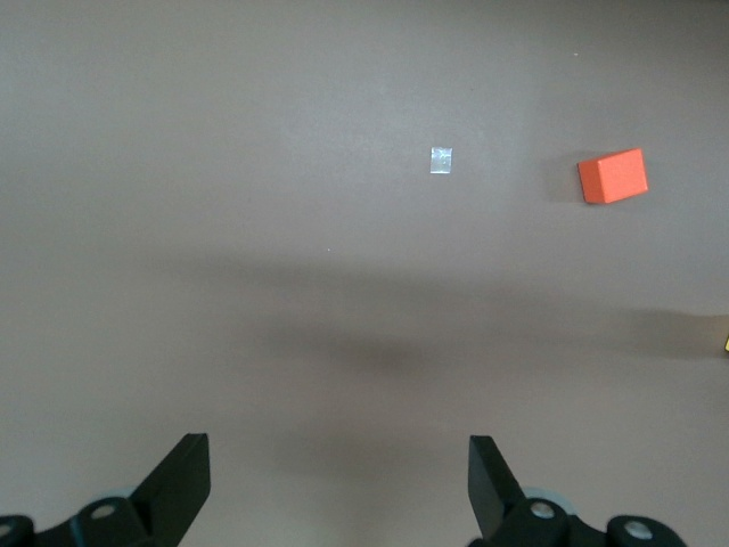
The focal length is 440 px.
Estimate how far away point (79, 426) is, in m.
0.594
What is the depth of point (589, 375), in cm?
57.8
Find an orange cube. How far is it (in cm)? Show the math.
Location: (611, 177)
Edge pixels: (608, 153), (618, 199)
Size in the image = √((618 - 608)² + (199 - 153)²) = 47 px
Physical size ≈ 5.2 cm
Distance = focal length · physical size / size in the image = 440 · 5.2 / 47 = 48.7 cm
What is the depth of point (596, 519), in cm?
61.8
